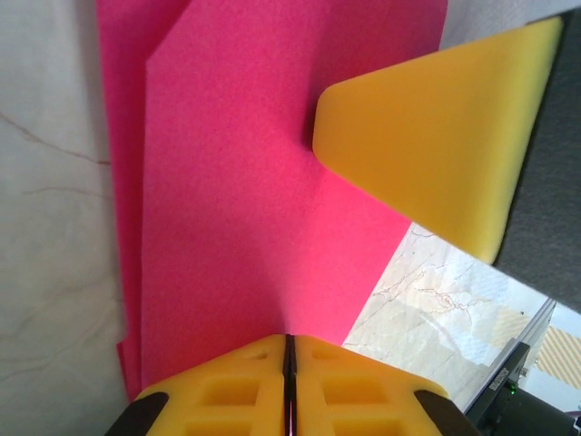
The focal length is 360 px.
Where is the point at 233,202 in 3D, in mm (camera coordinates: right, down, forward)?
(-10, -3, 67)

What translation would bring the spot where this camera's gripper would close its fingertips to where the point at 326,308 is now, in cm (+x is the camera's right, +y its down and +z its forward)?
(1.1, -1.0, 0.7)

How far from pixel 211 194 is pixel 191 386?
36 millimetres

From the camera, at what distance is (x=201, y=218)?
0.208 feet

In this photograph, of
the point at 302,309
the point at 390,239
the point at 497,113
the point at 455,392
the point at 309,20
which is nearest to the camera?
the point at 497,113

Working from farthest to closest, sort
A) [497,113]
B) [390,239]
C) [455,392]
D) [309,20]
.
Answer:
[455,392] → [390,239] → [309,20] → [497,113]

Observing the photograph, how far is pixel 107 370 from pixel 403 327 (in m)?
0.12

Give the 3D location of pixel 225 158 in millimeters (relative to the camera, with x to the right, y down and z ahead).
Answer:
(-11, -11, 63)

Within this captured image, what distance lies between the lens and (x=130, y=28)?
1.85 inches

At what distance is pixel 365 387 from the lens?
7.0cm

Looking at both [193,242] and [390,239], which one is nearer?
[193,242]

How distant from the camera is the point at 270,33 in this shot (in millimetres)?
61

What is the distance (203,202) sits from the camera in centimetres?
6.3

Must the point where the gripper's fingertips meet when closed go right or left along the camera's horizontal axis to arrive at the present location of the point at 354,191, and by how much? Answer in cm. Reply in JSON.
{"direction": "right", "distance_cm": 1.7}

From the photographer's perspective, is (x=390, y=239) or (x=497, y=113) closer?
(x=497, y=113)

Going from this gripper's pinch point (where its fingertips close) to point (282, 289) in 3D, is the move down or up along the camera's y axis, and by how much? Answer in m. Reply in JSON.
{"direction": "up", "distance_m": 0.019}

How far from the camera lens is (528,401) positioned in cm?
34.8

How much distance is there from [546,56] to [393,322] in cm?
11.5

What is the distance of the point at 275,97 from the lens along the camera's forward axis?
66 mm

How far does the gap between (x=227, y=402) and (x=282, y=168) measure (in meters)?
0.05

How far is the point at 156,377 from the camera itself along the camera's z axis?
0.222 feet

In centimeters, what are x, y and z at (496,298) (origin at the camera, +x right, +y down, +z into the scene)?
(15.4, 5.8, 25.9)

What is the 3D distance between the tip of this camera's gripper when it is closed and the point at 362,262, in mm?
34

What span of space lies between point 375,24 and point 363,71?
0.033ft

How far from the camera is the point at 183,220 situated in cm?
6.1

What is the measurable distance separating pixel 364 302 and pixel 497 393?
33.6 cm

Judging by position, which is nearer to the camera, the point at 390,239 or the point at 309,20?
the point at 309,20
